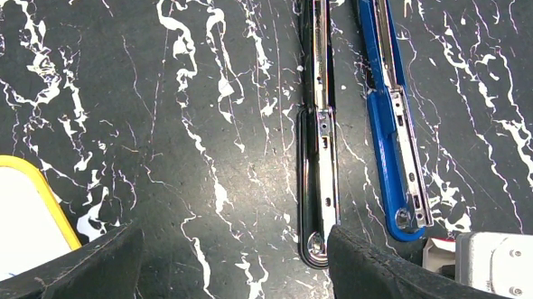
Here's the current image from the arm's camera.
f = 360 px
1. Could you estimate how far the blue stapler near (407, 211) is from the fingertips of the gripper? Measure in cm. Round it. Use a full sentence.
The gap from the gripper tips to the blue stapler near (407, 211) is around 25 centimeters.
